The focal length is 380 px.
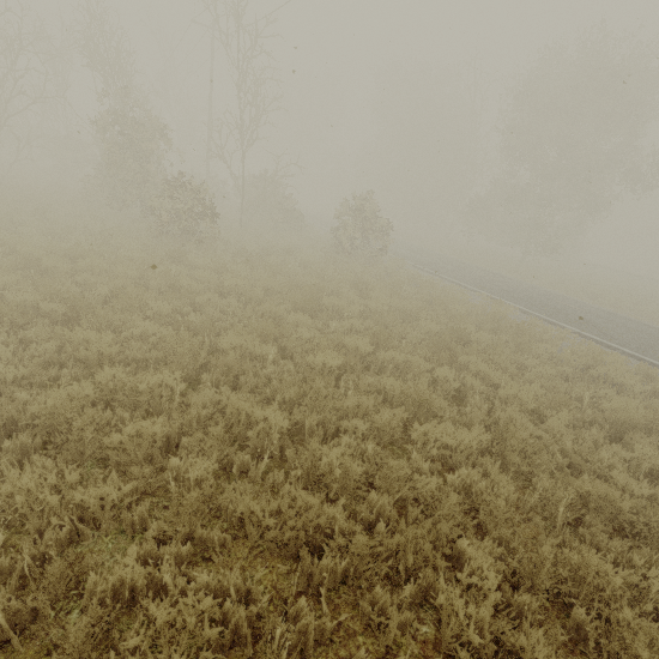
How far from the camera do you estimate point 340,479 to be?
442cm

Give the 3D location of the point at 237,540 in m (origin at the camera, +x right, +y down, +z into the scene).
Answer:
(-0.90, 2.10, 3.84)

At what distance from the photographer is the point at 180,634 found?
2.72 metres

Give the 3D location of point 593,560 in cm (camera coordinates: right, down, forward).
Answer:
(254, 221, 355)

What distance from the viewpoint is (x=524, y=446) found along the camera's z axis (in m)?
5.36

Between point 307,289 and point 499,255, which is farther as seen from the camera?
point 499,255

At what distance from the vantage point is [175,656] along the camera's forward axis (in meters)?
2.49

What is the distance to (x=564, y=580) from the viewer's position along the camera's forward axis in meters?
3.56

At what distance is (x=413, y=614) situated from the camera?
3.41 meters

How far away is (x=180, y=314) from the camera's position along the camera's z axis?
8766mm

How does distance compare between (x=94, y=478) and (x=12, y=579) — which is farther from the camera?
(x=94, y=478)

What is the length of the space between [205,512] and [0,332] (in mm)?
5009

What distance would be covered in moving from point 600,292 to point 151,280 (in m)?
23.7

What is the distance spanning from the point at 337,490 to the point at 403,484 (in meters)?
0.80

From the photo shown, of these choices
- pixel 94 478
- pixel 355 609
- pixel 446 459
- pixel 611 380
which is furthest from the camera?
pixel 611 380

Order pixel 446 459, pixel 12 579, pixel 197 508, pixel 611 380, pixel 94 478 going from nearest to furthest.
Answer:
pixel 12 579 < pixel 197 508 < pixel 94 478 < pixel 446 459 < pixel 611 380

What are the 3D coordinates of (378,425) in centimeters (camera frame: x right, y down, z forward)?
(72, 141, 557)

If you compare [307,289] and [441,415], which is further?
[307,289]

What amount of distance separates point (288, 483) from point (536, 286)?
21159mm

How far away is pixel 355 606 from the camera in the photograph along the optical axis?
3397mm

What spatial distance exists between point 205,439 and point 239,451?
41cm
